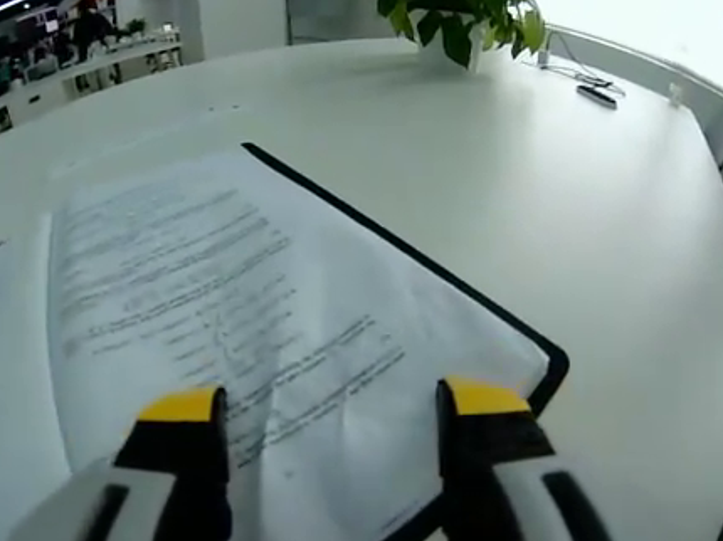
1. Please report the distance between the lens and the surface at (121, 84). Report lengths in cm.
Judging by eye, the surface at (121, 84) is 65.3 cm from the camera.
2. Which sits in front relative to the camera, the surface at (384, 158) or the surface at (402, 494)?
Between the surface at (384, 158) and the surface at (402, 494), the one closer to the camera is the surface at (402, 494).
3. The surface at (594, 110) or the surface at (597, 5): which one is nearer the camera?
Between the surface at (594, 110) and the surface at (597, 5), the lens is nearest to the surface at (594, 110).
